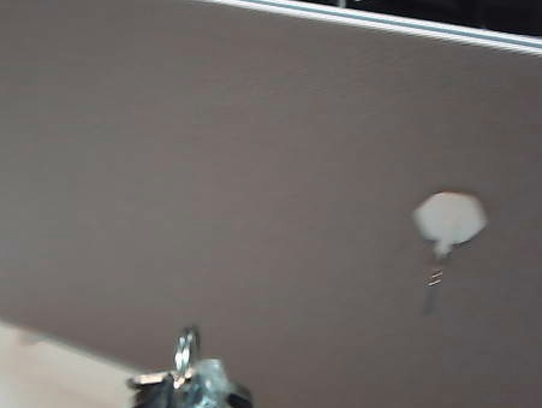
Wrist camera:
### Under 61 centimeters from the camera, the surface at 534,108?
yes

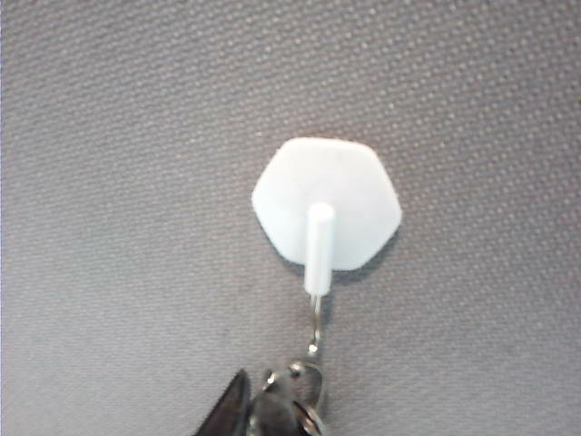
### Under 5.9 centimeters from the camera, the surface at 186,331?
no

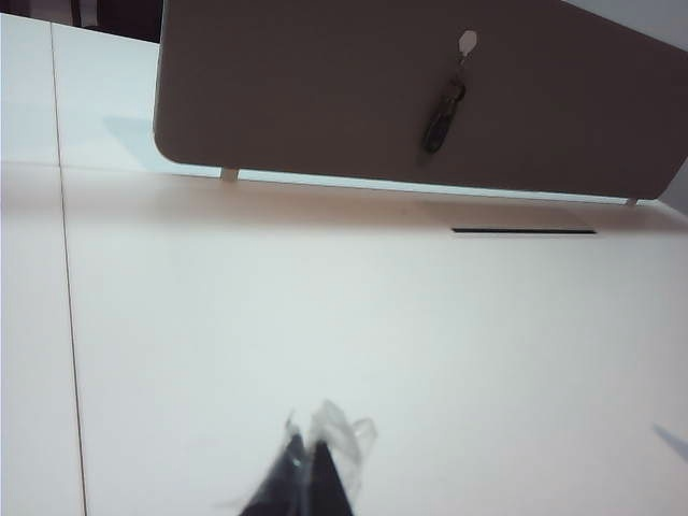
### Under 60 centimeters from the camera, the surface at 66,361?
yes

